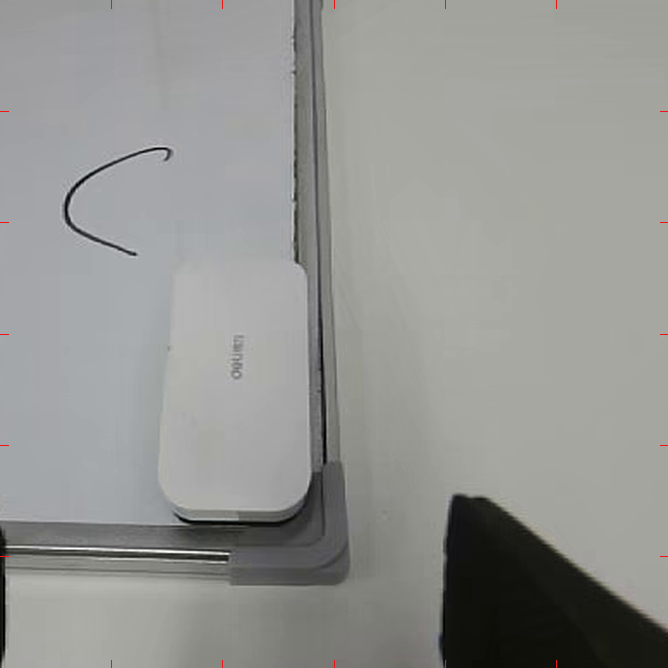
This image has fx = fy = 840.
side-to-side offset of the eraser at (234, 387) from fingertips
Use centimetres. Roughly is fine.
1 cm right.

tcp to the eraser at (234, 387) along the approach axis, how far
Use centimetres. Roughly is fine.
22 cm.

